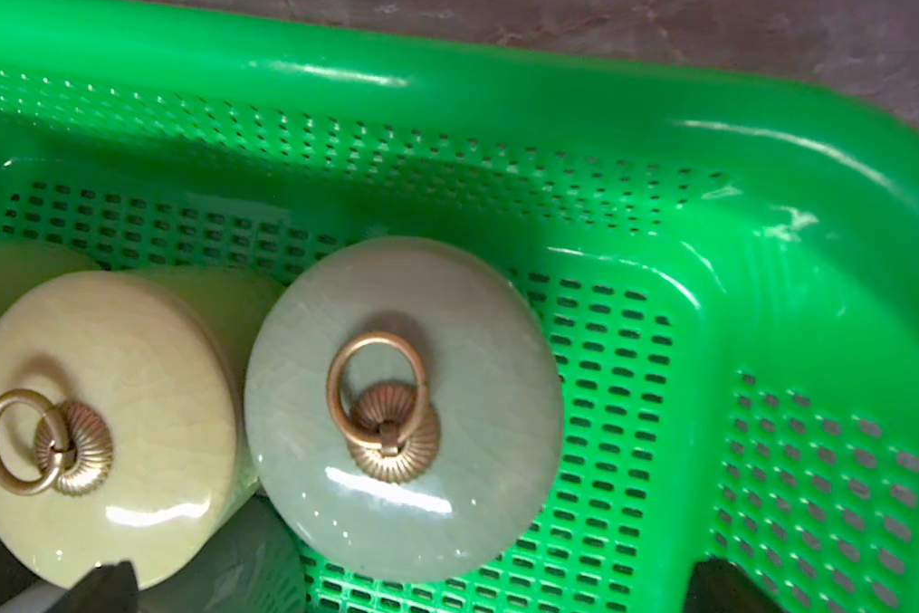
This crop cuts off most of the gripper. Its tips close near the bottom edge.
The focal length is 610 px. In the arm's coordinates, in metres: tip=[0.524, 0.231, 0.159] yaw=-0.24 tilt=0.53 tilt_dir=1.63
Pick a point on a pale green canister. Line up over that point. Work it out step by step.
Pale green canister: at (404, 409)
Going straight down, the gripper lands at: (439, 496)
Offset right in the image ≈ -0.008 m
Offset up in the image ≈ 0.019 m
Image right, in the arm's axes = (cos(yaw), sin(yaw)) = (cos(-0.24), sin(-0.24)) = (0.971, -0.238)
Image up, in the arm's axes = (-sin(yaw), cos(yaw)) = (0.238, 0.971)
Move = offset right × image right + offset up × image up = -0.008 × (0.971, -0.238) + 0.019 × (0.238, 0.971) = (-0.003, 0.020) m
Target = tip + move = (0.524, 0.231) + (-0.003, 0.020) = (0.521, 0.251) m
Distance to move = √((-0.003)² + 0.020²) = 0.02022 m
Lined up before the move (within 0.02 m)? 0.02022 ≥ 0.02, so no
